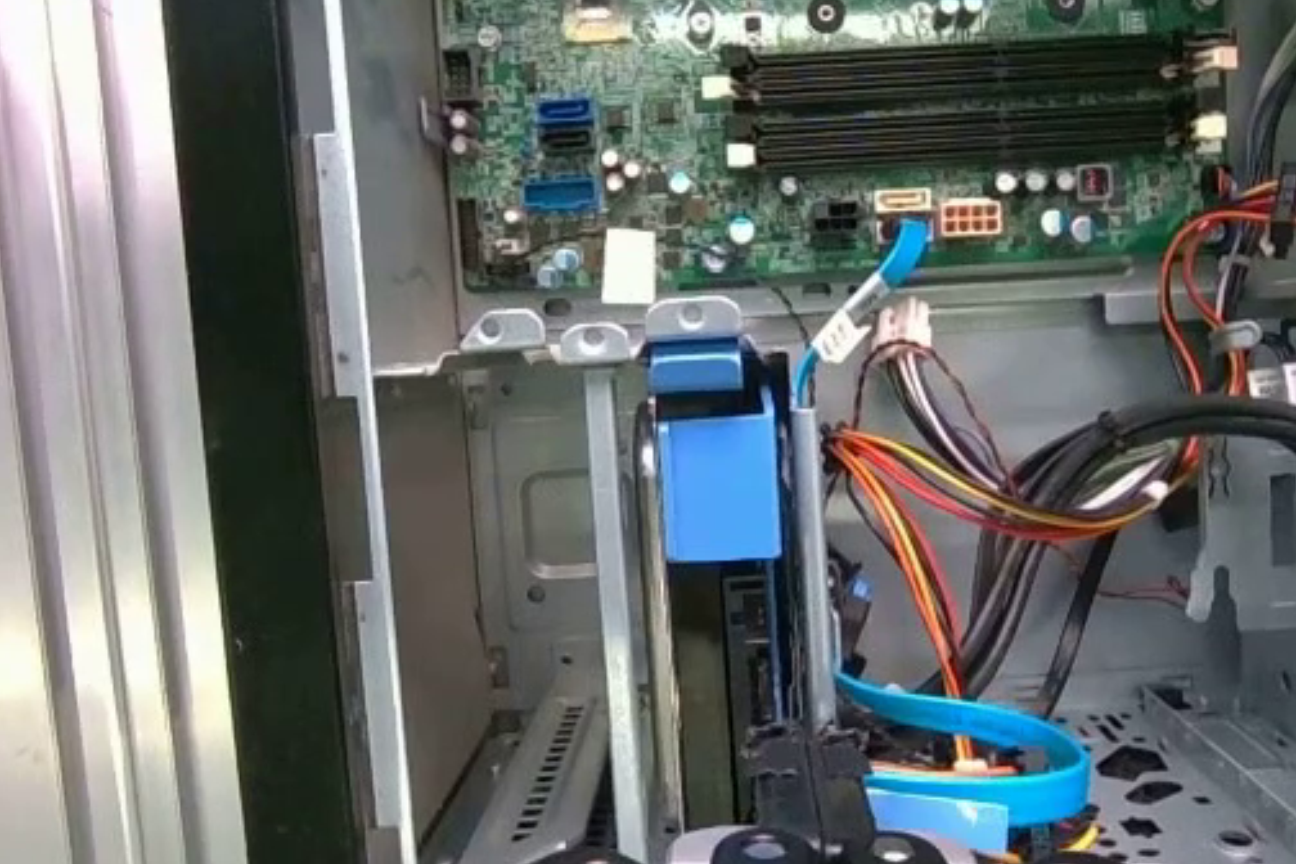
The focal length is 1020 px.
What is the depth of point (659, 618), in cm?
19.6
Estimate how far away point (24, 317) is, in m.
0.34
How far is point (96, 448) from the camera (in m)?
0.35
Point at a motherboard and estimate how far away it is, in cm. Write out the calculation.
Location: (762, 21)
Endpoints: (443, 39), (1222, 39)
Size in the image = 1222 - 443 = 779 px
Physical size ~ 24.3 cm
Depth = focal length * physical size / size in the image = 1020 * 24.3 / 779 = 31.8 cm
